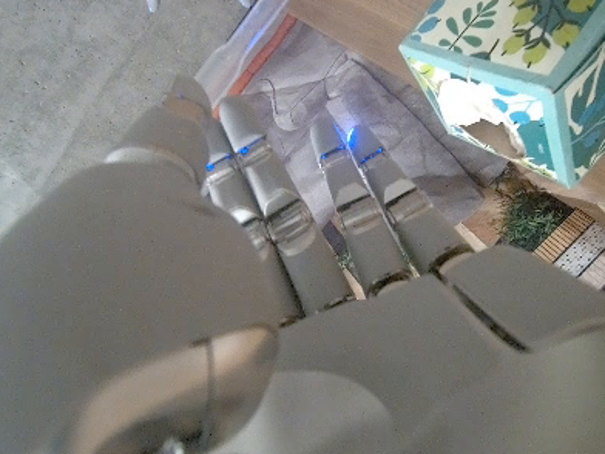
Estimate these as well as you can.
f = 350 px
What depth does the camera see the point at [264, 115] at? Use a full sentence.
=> In this image, the depth of the point at [264, 115] is roughly 82.7 cm.
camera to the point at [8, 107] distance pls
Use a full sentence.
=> The distance between the lens and the point at [8, 107] is 79.0 cm.
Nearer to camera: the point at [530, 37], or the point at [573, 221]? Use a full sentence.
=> Measured from the camera, the closer of the point at [530, 37] and the point at [573, 221] is the point at [530, 37].
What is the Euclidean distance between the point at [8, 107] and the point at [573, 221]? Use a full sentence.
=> distance from the point at [8, 107] to the point at [573, 221] is roughly 109.5 cm
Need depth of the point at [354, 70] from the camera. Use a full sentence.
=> The estimated depth of the point at [354, 70] from the camera is 73.9 cm.
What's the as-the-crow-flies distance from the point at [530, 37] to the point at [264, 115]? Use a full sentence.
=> The distance of the point at [530, 37] from the point at [264, 115] is about 70.4 cm.
